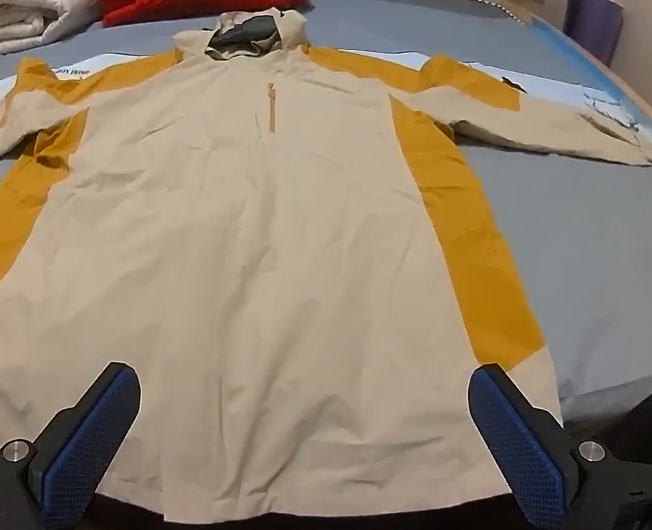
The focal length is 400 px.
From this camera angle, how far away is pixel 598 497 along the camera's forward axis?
0.170 ft

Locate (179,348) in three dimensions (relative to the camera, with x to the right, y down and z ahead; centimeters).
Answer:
(-9.5, 5.6, 24.7)

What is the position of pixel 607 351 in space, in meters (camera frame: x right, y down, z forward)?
(0.244, 0.077, 0.278)

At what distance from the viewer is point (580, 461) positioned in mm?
64

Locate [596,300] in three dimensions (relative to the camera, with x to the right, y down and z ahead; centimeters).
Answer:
(25.2, 3.5, 30.9)

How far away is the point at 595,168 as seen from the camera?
0.443 m

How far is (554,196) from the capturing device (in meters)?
0.395

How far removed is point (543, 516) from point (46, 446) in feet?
0.345

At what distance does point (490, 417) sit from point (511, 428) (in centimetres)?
1.1

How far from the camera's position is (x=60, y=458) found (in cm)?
6.0

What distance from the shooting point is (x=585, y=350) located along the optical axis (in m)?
0.278

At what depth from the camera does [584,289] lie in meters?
0.316

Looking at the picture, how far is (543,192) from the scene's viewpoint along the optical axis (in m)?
0.396

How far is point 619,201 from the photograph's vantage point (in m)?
0.407
